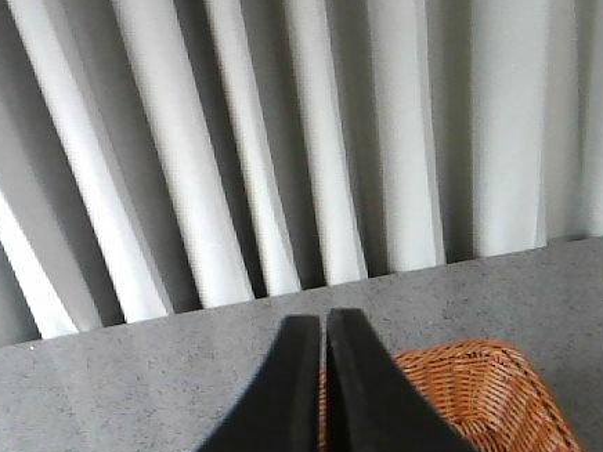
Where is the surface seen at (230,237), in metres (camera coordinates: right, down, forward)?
(-0.080, 0.012, 0.768)

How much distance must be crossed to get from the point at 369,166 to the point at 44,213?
13.75 inches

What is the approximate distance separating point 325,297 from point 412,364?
0.716 feet

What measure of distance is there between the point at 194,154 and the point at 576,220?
0.467 metres

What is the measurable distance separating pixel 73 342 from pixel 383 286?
355mm

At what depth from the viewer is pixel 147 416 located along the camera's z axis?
0.676 metres

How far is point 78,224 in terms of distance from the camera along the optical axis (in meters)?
0.767

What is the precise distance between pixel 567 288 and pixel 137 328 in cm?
48.2

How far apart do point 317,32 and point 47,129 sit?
295mm

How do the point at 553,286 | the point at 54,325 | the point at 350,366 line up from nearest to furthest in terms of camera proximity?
the point at 350,366 → the point at 553,286 → the point at 54,325

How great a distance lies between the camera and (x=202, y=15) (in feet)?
2.168

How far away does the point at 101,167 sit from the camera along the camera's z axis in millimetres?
697

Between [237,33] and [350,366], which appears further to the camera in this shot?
[237,33]

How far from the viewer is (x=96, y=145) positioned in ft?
2.244

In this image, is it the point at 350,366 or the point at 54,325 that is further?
the point at 54,325

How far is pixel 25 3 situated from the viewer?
0.610 meters

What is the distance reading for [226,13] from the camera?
63.1cm

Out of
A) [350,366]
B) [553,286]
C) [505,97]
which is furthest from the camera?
[553,286]

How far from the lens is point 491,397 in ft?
1.903

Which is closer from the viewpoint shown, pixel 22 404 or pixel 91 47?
pixel 91 47

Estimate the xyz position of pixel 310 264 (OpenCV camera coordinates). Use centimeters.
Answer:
(1.1, 4.6, 81.5)

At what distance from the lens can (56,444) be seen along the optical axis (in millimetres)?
664

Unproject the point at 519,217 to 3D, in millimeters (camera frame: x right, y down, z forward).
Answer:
(252, -9, 775)
